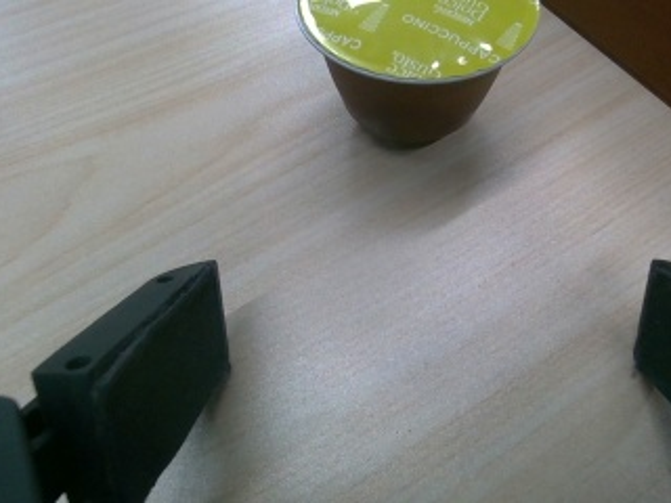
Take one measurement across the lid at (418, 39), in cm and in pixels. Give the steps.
True span ~ 4.9 cm
Edge pixels: (309, 39), (529, 39)
Apparent span = 529 - 309 = 220 px
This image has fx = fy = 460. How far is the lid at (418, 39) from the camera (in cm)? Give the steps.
Depth = focal length * true span / apparent span = 460 * 4.9 / 220 = 10.2 cm
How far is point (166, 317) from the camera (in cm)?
6.8
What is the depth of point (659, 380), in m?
0.084
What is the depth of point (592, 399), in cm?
10.1
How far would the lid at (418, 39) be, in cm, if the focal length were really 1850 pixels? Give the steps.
Depth = focal length * true span / apparent span = 1850 * 4.9 / 220 = 41.2 cm
